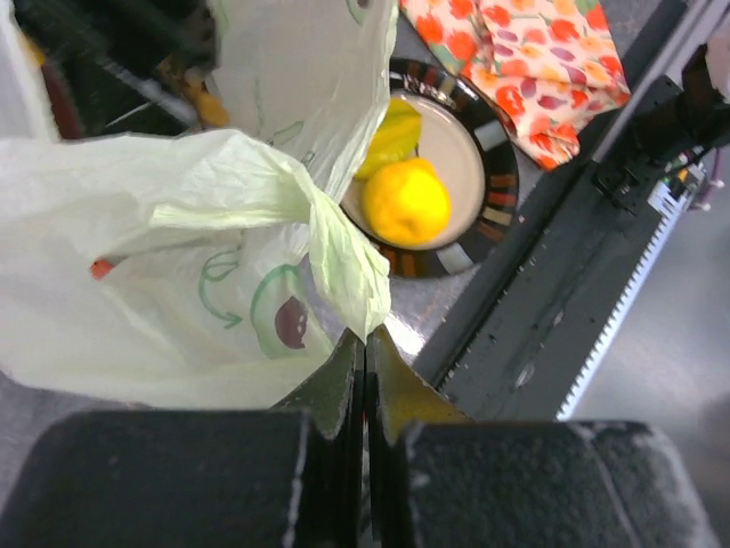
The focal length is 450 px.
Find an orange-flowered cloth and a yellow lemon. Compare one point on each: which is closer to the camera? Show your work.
Orange-flowered cloth: pixel (536, 57), depth ≈ 46.5 cm
Yellow lemon: pixel (406, 202), depth ≈ 36.3 cm
Comparison: 36.3 < 46.5
Answer: yellow lemon
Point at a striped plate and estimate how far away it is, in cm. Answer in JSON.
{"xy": [502, 171], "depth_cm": 44.7}
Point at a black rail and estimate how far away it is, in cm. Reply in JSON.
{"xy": [548, 308], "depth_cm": 45.7}
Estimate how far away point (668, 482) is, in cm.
3.1
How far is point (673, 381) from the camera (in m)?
0.486
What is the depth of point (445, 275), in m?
0.407
